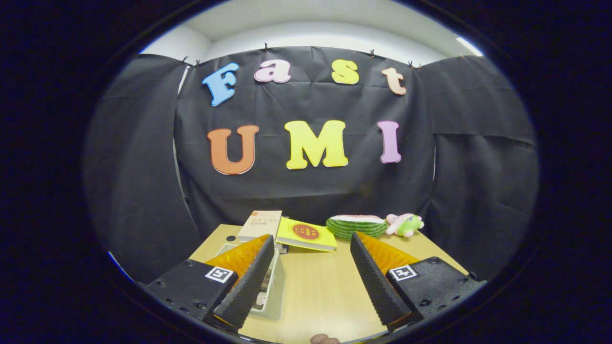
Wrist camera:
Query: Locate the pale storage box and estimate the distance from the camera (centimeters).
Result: column 273, row 291, 27.8 cm
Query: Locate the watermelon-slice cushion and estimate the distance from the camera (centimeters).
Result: column 356, row 225, 64.0 cm
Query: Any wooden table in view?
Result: yes
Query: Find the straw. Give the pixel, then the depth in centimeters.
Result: This image doesn't seem to have a straw in it.
